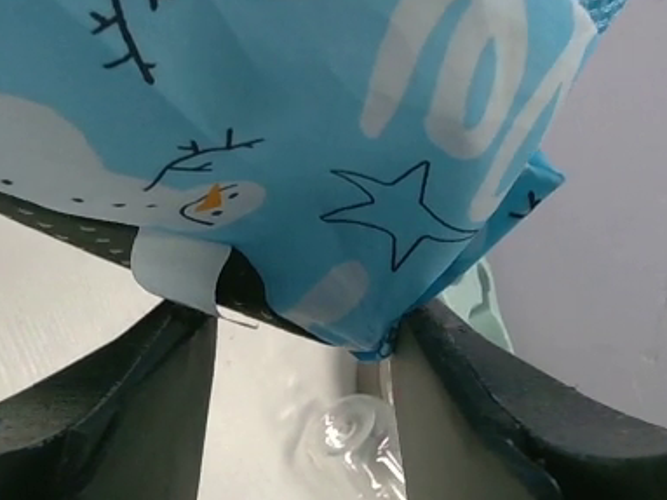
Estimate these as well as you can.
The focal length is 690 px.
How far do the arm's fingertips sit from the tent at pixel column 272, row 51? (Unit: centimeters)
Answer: The tent at pixel column 272, row 51 is 8cm away.
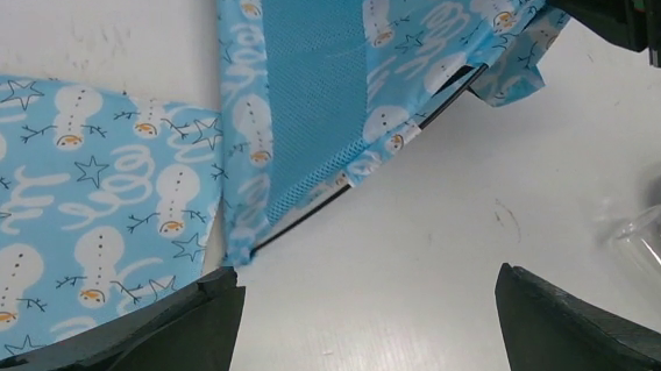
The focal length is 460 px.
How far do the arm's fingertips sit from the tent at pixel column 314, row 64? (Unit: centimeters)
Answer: The tent at pixel column 314, row 64 is 30cm away.
